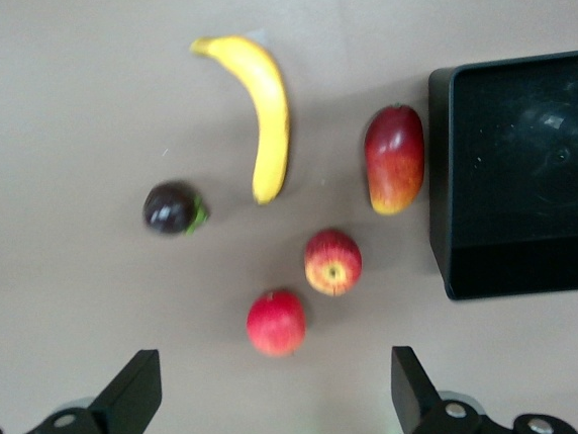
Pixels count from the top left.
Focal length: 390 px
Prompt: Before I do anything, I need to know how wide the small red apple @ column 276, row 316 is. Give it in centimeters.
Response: 7.3 cm

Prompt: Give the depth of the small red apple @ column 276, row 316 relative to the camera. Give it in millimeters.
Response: 482 mm

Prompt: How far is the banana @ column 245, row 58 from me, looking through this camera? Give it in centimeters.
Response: 39.1 cm

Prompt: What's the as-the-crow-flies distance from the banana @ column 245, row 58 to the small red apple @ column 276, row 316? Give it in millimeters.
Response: 298 mm

